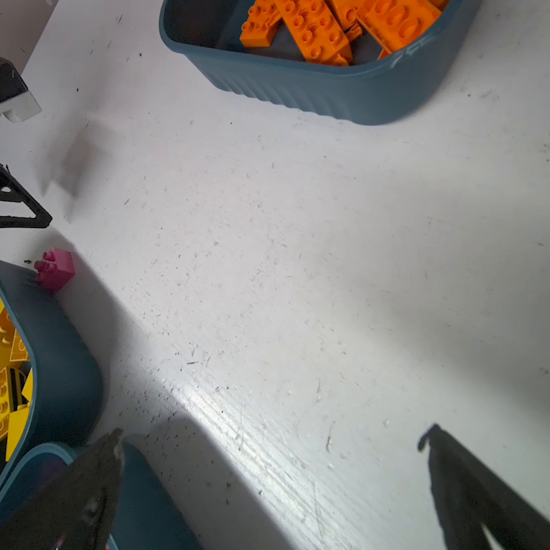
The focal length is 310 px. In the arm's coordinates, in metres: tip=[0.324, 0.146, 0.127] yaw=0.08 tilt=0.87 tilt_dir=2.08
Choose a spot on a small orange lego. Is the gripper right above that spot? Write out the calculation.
Small orange lego: pixel (395, 21)
Spot straight below the gripper: (354, 409)
Error right in the image ≈ 0.053 m
Error up in the image ≈ 0.234 m
Image right, in the arm's axes = (cos(yaw), sin(yaw)) = (cos(0.08), sin(0.08)) = (0.997, 0.080)
Image up, in the arm's axes = (-sin(yaw), cos(yaw)) = (-0.080, 0.997)
Move = error right × image right + error up × image up = 0.053 × (0.997, 0.080) + 0.234 × (-0.080, 0.997) = (0.034, 0.238) m
New position = tip + move = (0.324, 0.146) + (0.034, 0.238) = (0.358, 0.384) m
Distance to move = √(0.034² + 0.238²) = 0.240 m
Lined up (within 0.02 m)? 0.240 ≥ 0.02, so no
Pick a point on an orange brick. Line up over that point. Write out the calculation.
Orange brick: pixel (266, 25)
Spot straight below the gripper: (354, 409)
Error right in the image ≈ -0.049 m
Error up in the image ≈ 0.299 m
Image right, in the arm's axes = (cos(yaw), sin(yaw)) = (cos(0.08), sin(0.08)) = (0.997, 0.080)
Image up, in the arm's axes = (-sin(yaw), cos(yaw)) = (-0.080, 0.997)
Move = error right × image right + error up × image up = -0.049 × (0.997, 0.080) + 0.299 × (-0.080, 0.997) = (-0.073, 0.294) m
New position = tip + move = (0.324, 0.146) + (-0.073, 0.294) = (0.251, 0.440) m
Distance to move = √((-0.073)² + 0.294²) = 0.303 m
Lined up to begin with (within 0.02 m)? 0.303 ≥ 0.02, so no
